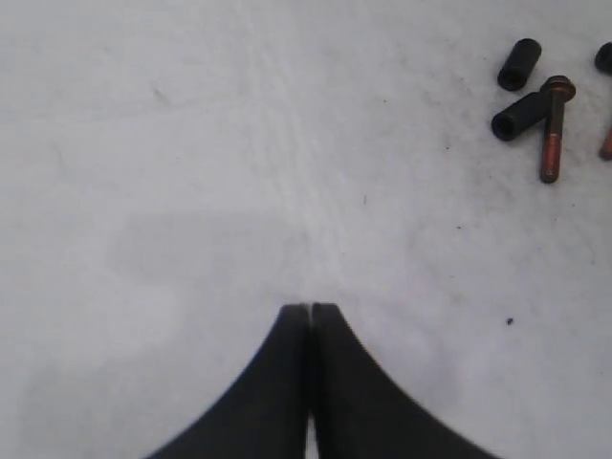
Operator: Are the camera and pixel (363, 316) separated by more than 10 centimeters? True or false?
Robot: true
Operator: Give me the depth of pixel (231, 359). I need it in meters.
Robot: around 0.193 meters
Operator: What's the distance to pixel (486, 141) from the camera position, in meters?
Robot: around 0.274 meters
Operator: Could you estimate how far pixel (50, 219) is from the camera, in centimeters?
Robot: around 21.0 centimeters
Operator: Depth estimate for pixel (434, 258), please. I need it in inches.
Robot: around 9.1 inches
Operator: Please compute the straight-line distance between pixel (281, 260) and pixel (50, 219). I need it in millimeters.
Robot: around 103 millimeters
